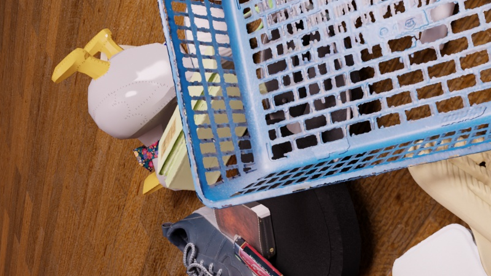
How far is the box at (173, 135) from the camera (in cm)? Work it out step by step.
Opposite edges: (231, 73), (173, 190)
Physical span ≈ 16.7 cm
Span in the image = sqrt((231 - 173)^2 + (190 - 73)^2) = 131 px
Focal length ≈ 560 px
Distance = focal length * physical span / span in the image = 560 * 16.7 / 131 = 71.4 cm
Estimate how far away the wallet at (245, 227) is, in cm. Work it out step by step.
Opposite edges: (218, 227), (272, 227)
Physical span ≈ 7.2 cm
Span in the image = 272 - 218 = 54 px
Distance = focal length * physical span / span in the image = 560 * 7.2 / 54 = 74.7 cm
